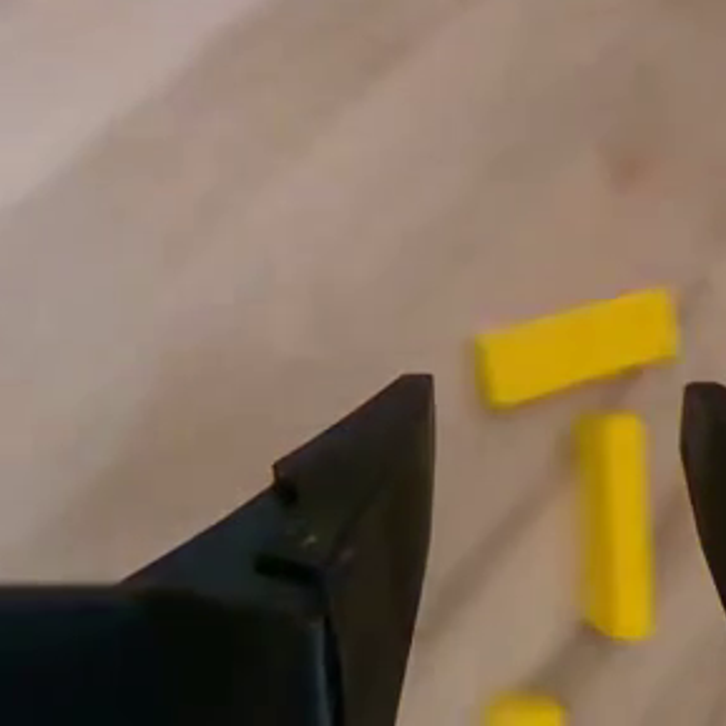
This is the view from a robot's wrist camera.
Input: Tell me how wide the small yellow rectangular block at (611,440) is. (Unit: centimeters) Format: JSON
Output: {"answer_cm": 2.2}
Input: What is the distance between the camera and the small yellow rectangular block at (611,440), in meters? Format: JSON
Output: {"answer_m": 0.281}
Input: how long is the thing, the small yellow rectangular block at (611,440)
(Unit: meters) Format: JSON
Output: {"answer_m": 0.076}
